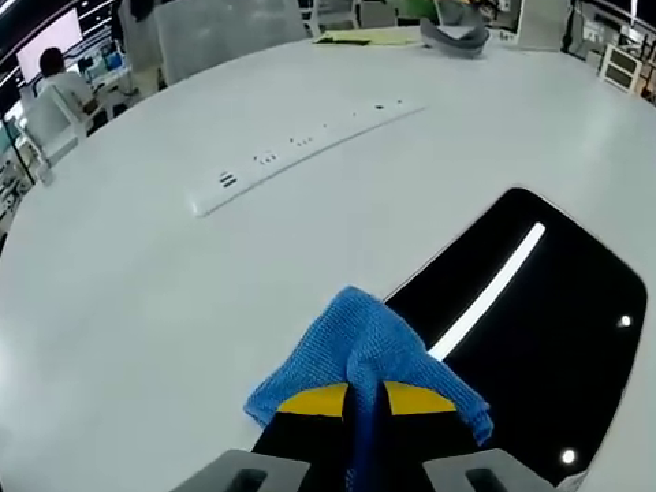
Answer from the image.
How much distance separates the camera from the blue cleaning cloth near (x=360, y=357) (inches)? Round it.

5 in from the camera.

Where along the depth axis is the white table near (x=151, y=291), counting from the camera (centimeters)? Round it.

The depth is 19 cm.

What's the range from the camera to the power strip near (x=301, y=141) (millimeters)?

I'd estimate 287 mm.

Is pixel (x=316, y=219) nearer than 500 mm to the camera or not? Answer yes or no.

yes

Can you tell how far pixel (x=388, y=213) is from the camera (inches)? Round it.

8 in, roughly.

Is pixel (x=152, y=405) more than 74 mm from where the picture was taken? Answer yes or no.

yes

